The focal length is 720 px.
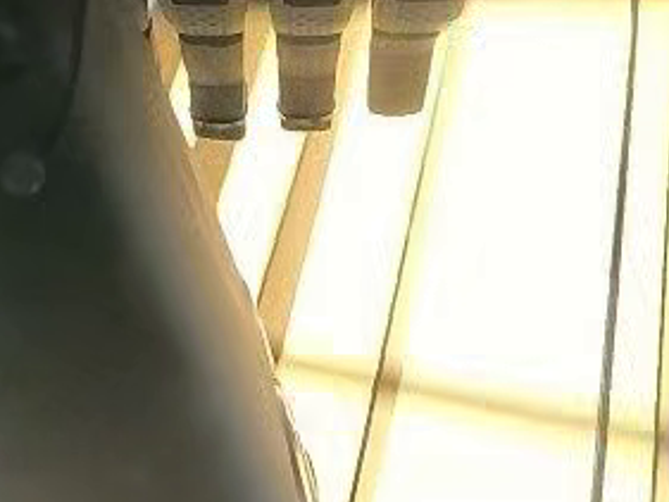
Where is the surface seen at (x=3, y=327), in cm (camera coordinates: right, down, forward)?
(-2.9, 0.7, 6.1)

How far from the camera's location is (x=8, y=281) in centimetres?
6.0

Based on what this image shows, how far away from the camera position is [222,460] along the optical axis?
0.08 metres

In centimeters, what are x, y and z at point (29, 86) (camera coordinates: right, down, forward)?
(-2.4, -1.3, 5.4)

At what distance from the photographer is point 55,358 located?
0.208ft

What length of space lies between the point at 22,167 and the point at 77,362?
1.9 centimetres

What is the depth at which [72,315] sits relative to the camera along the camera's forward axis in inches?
2.46

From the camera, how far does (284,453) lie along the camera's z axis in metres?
0.09

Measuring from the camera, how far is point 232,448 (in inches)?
3.21

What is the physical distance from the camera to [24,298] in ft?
0.20

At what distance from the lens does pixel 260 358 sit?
8.9 cm

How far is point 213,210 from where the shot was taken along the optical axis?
78mm

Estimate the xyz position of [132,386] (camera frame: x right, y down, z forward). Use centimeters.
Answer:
(-2.0, 1.3, 6.8)
